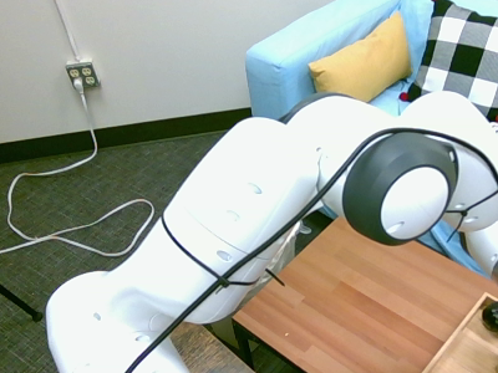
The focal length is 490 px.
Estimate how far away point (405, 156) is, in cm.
41.1
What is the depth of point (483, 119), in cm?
49.5
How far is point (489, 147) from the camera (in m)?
0.500
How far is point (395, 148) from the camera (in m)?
0.417
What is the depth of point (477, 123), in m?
0.488
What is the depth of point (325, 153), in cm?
46.2
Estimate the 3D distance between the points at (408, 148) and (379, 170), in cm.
3.4
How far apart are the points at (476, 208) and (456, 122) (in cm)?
10.7
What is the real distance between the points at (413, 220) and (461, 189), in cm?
12.5
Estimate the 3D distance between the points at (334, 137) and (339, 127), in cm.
1.1
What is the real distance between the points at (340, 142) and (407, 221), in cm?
9.7
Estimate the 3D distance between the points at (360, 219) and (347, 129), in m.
0.089
